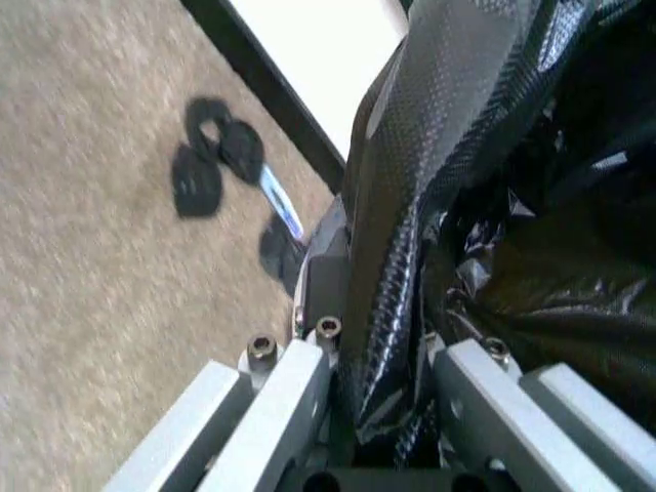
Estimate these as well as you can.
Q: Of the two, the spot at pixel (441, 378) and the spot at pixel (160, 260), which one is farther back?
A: spot at pixel (160, 260)
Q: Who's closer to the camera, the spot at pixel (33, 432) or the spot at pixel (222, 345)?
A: spot at pixel (33, 432)
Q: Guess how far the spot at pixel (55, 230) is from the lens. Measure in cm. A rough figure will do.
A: 27
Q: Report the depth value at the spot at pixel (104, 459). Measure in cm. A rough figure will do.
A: 28
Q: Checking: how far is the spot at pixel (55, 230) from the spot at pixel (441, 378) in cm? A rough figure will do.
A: 31
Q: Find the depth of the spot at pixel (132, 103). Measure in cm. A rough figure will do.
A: 32
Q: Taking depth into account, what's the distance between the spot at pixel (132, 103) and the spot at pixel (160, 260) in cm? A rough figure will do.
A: 12
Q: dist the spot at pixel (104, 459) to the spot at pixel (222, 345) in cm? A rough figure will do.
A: 13
